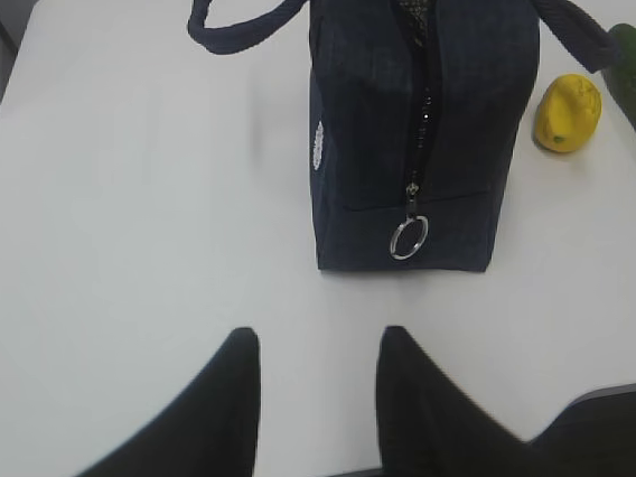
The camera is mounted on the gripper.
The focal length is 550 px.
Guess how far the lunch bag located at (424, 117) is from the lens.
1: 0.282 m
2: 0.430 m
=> 1
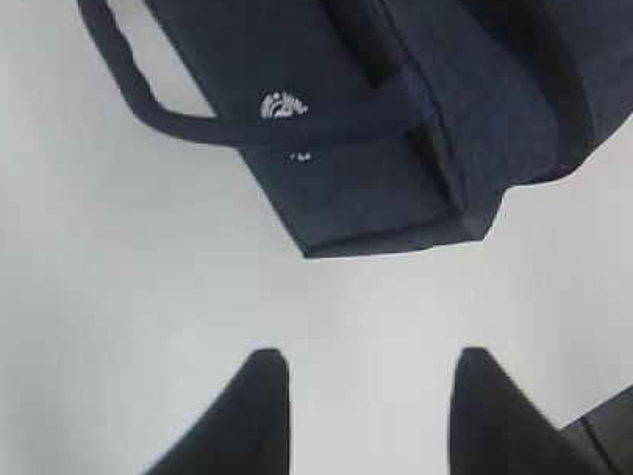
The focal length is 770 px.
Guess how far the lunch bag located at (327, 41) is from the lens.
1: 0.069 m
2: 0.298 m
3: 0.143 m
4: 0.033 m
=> 2
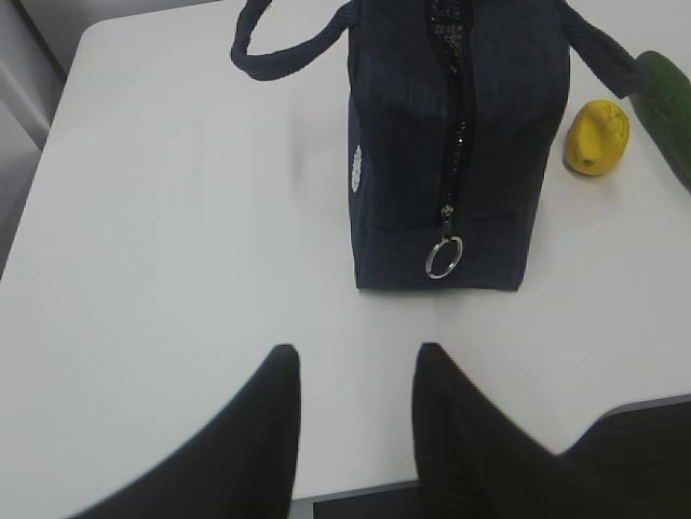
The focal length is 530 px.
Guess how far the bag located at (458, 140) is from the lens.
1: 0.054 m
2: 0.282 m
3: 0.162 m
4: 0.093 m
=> 2
